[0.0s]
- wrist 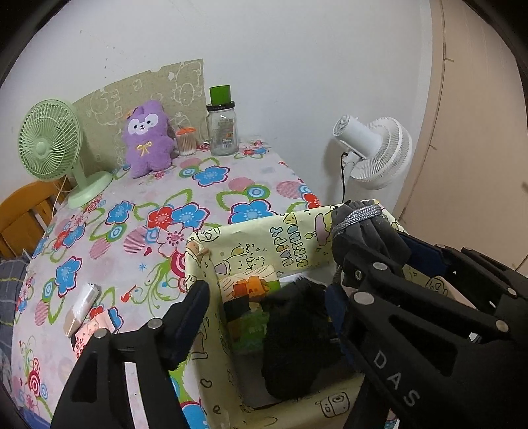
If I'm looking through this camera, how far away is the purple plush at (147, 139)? about 40.9 cm
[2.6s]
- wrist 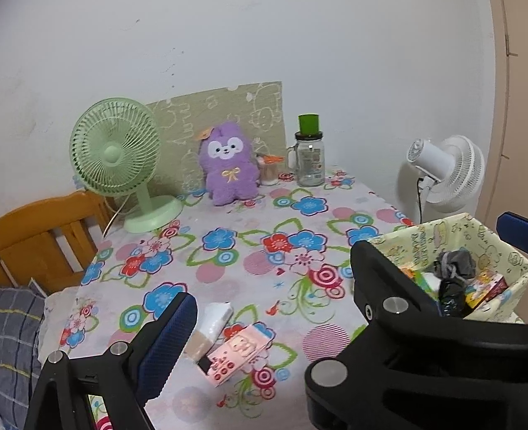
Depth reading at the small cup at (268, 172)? about 68.8 cm
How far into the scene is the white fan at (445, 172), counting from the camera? about 67.5 cm
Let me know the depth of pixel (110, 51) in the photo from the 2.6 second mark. about 50.2 cm
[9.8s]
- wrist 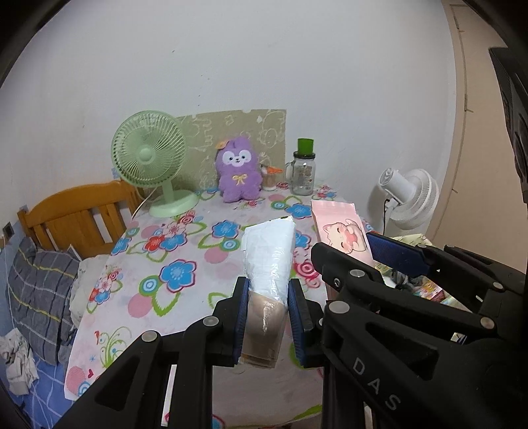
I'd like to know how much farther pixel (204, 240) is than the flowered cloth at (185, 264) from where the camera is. about 6.9 cm
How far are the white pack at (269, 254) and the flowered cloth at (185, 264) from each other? about 33.2 cm
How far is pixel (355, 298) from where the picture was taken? about 6.9 cm
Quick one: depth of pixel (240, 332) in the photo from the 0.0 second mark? about 14.6 cm
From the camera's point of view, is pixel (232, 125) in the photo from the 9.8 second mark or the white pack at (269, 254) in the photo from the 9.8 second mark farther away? pixel (232, 125) in the photo from the 9.8 second mark
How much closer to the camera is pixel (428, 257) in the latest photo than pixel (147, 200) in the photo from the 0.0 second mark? 26.9 cm
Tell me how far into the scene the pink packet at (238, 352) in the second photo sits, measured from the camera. about 27.1 cm
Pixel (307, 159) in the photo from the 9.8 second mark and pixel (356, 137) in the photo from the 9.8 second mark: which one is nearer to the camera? pixel (307, 159) in the photo from the 9.8 second mark
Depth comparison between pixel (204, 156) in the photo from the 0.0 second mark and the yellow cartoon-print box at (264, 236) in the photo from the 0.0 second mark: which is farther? pixel (204, 156) in the photo from the 0.0 second mark
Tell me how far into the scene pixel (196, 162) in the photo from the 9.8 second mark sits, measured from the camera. about 66.7 cm
